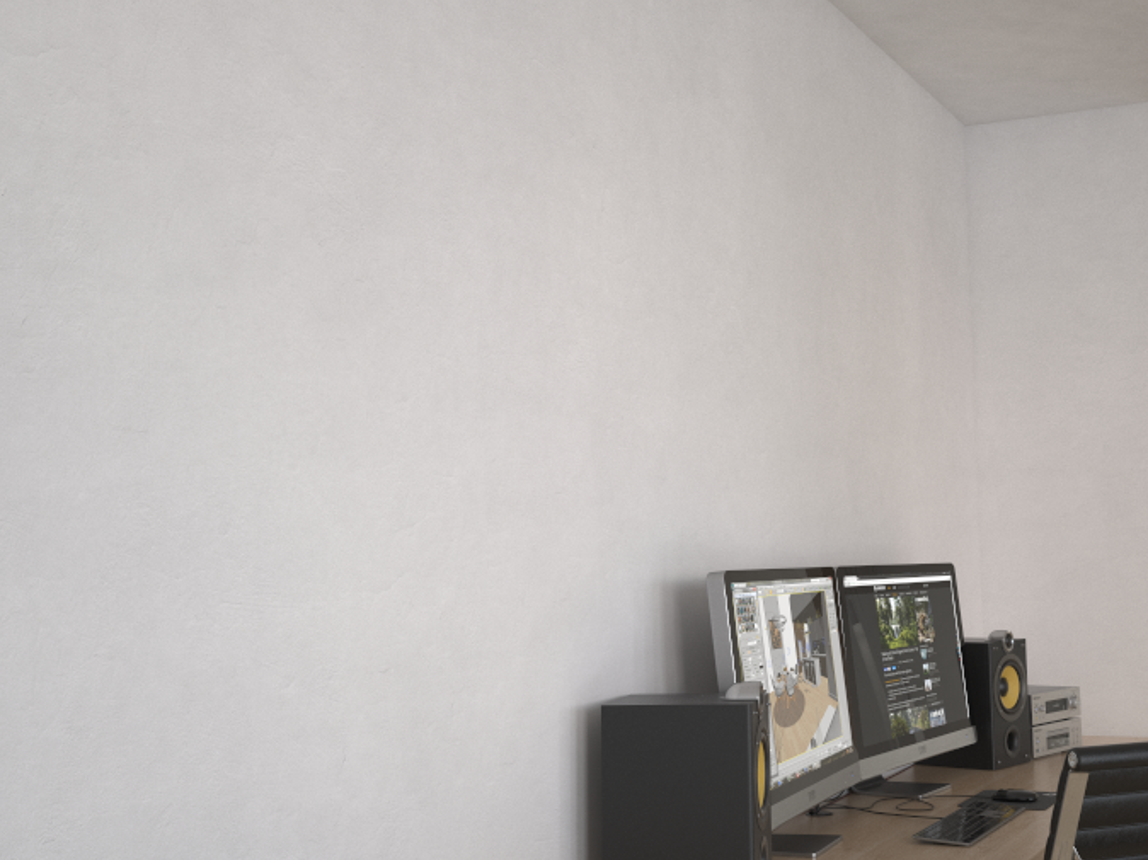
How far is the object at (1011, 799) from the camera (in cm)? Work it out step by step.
Edges: (965, 799), (1054, 803)
Actual size ~ 20.3 cm
Size in the image = sqrt((1054 - 965)**2 + (803 - 799)**2) = 89 px
Focal length ~ 1510 px
Depth = focal length * actual size / size in the image = 1510 * 20.3 / 89 = 344.4 cm
